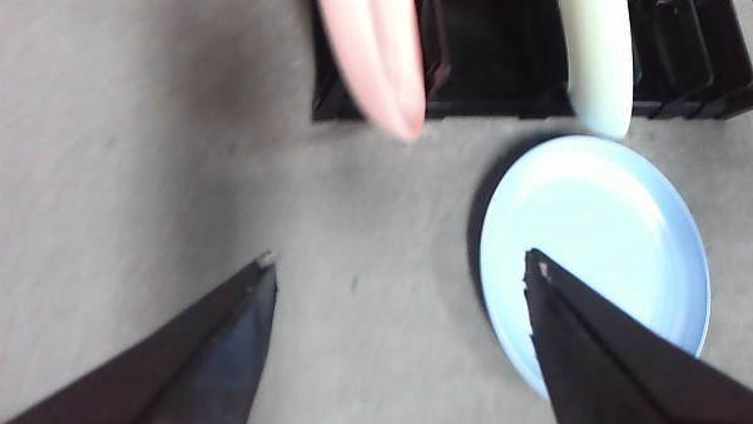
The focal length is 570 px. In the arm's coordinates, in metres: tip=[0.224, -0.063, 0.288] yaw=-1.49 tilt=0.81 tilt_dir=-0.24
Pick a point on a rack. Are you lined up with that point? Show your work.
Rack: at (493, 55)
Going straight down, the gripper lands at: (273, 339)
Gap right in the picture: about 0.155 m
Gap up in the picture: about 0.217 m
Picture right, in the arm's axes = (cos(yaw), sin(yaw)) = (cos(-1.49), sin(-1.49)) = (0.081, -0.997)
Picture up, in the arm's axes = (-sin(yaw), cos(yaw)) = (0.997, 0.081)
Move = gap right * picture right + gap up * picture up = 0.155 * (0.081, -0.997) + 0.217 * (0.997, 0.081) = (0.229, -0.137) m
Goal = tip + move = (0.224, -0.063) + (0.229, -0.137) = (0.453, -0.200) m
Length of the move = sqrt(0.229^2 + (-0.137)^2) = 0.267 m
Lined up (within 0.02 m)? 0.267 >= 0.02, so no
